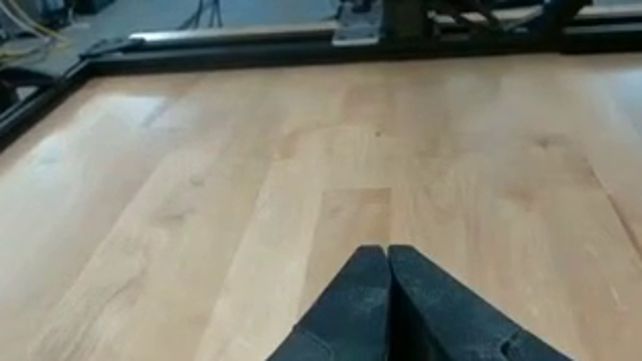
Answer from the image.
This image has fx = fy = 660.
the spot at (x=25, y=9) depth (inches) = 170
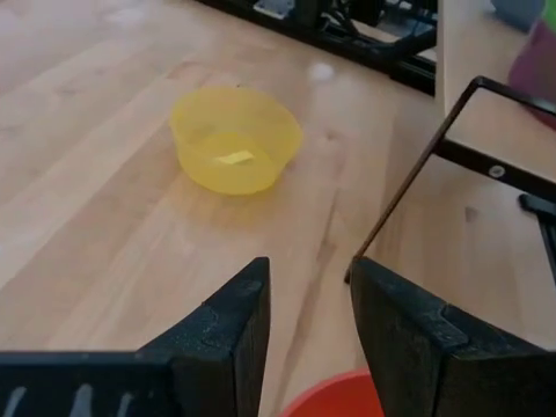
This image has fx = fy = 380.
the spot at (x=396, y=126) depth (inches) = 19
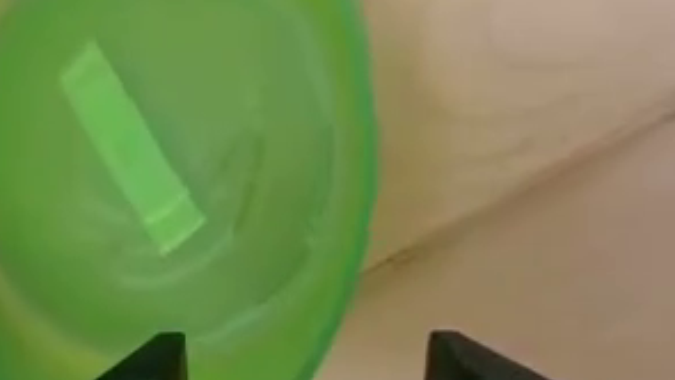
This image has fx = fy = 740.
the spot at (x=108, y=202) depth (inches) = 6
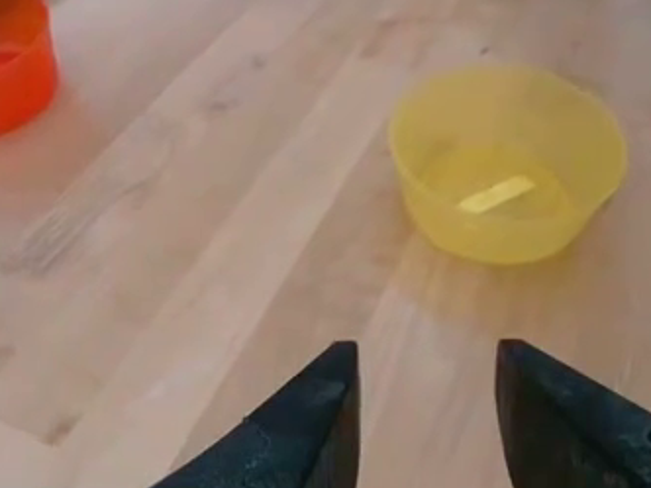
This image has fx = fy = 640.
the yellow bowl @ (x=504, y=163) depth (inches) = 14
